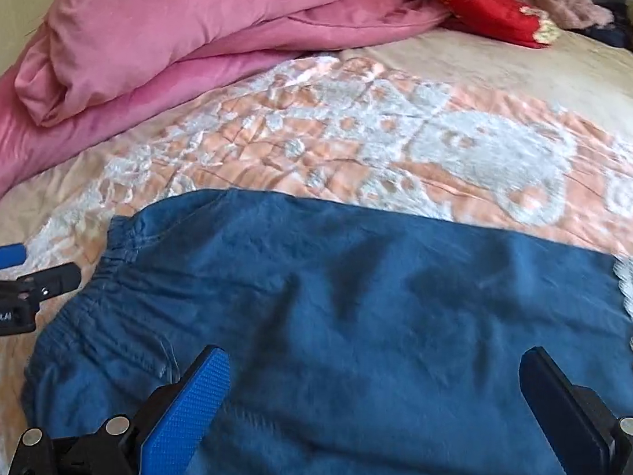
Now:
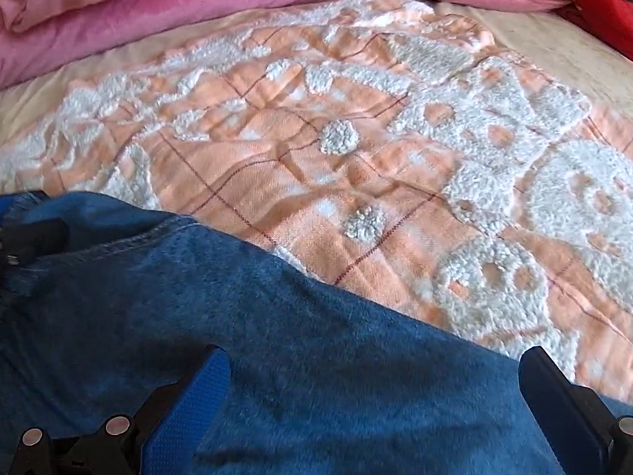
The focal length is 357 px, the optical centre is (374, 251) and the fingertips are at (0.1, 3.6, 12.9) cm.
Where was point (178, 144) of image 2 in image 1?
[207, 168]
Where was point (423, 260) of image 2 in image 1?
[349, 188]
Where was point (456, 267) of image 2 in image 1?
[367, 187]
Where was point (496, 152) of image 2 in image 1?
[386, 134]
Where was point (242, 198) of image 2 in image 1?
[252, 183]
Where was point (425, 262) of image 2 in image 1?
[351, 188]
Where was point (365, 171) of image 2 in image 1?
[311, 158]
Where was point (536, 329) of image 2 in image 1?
[419, 204]
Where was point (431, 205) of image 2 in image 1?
[347, 163]
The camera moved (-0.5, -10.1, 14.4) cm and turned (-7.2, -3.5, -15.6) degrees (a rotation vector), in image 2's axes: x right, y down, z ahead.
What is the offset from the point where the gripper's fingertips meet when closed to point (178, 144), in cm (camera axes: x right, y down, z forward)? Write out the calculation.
In image 1: (207, 168)
Lens distortion: large, but it has little effect on this depth
Corrected for the turn = (207, 168) rotated by (7.2, 3.5, 15.6) degrees = (261, 82)
Parallax in x = 261 - 178 = 83 px
Pixels from centre = 261 - 374 = -113 px
Depth = (focal length * move right - pixels from centre * move ahead) / parallax = (357 * (-0.5) - (-113) * 14.4) / 83 = (-178.5 - (-1627.2)) / 83 = 1448.7 / 83 = 17.5 cm
Right of the camera ~ -11.3 cm
Down from the camera ~ -6.1 cm
Offset = (right, down, depth) - fingertips = (-11.3, -6.1, 17.5) - (0.1, 3.6, 12.9) = (-11.4, -9.7, 4.6) cm
Between the fingers? no
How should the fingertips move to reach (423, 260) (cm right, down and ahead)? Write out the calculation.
In image 1: (349, 188)
Lens distortion: small
Corrected for the turn = (349, 188) rotated by (7.2, 3.5, 15.6) degrees = (395, 139)
Parallax in y = 139 - 260 = -121 px
Pixels from centre = 139 - 251 = -112 px
Depth = (focal length * move down - pixels from centre * move ahead) / parallax = (357 * (-10.1) - (-112) * 14.4) / (-121) = (-3605.7 - (-1612.8)) / (-121) = -1992.9 / (-121) = 16.5 cm
Right of the camera = (x - centre x) * depth / focal length = (423 - 374) * 16.5 / 357 = 2.3 cm
Down from the camera = (y - centre y) * depth / focal length = (260 - 251) * 16.5 / 357 = 0.4 cm
Offset = (right, down, depth) - fingertips = (2.3, 0.4, 16.5) - (0.1, 3.6, 12.9) = (2.2, -3.2, 3.6) cm
Between the fingers? no
